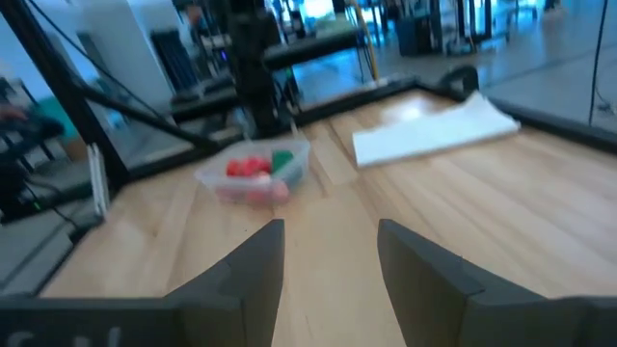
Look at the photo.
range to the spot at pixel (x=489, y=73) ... 3.18 m
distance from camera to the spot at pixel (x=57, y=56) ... 0.60 m
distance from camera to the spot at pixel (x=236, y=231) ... 0.42 m
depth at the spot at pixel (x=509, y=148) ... 0.41 m
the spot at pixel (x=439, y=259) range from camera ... 0.07 m
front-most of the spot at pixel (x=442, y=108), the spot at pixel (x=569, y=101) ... the spot at pixel (x=442, y=108)
